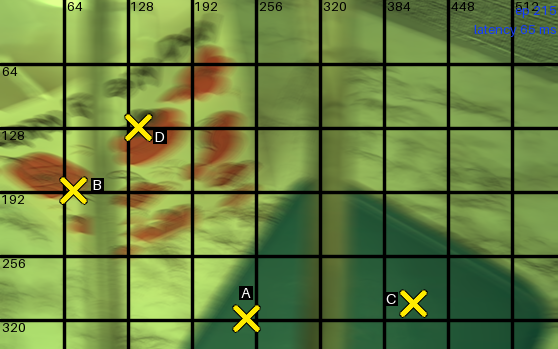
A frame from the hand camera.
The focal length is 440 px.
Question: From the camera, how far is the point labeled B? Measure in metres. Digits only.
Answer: 0.351

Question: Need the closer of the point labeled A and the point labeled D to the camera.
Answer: point labeled D

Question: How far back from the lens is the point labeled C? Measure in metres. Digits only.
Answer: 0.452

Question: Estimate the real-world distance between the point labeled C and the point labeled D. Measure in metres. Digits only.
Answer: 0.307

